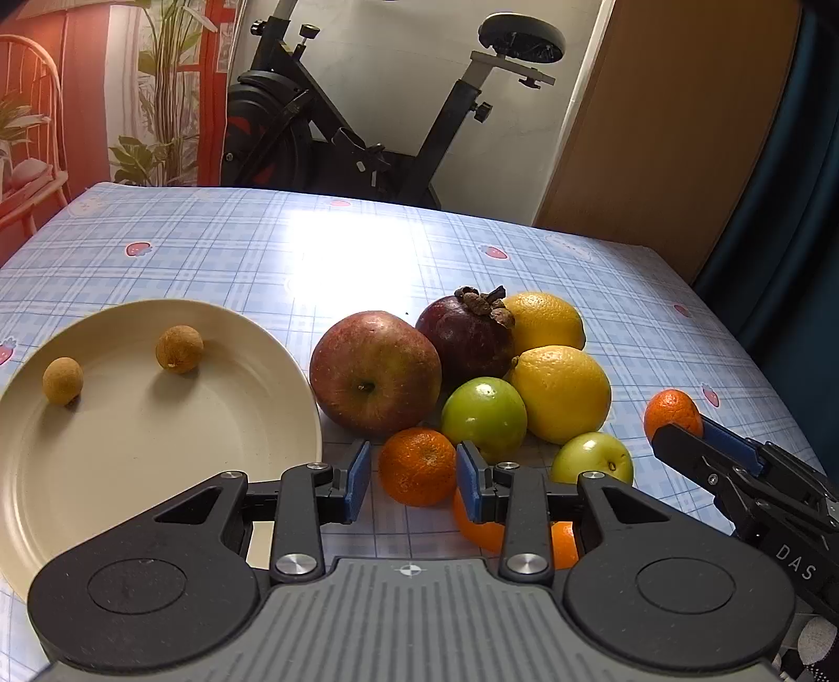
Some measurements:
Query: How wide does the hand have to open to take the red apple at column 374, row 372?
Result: Approximately 62 mm.
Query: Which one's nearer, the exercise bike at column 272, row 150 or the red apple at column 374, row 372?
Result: The red apple.
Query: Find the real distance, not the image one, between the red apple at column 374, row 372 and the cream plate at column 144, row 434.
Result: 128 mm or so.
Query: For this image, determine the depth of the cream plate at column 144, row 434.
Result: It's 168 mm away.
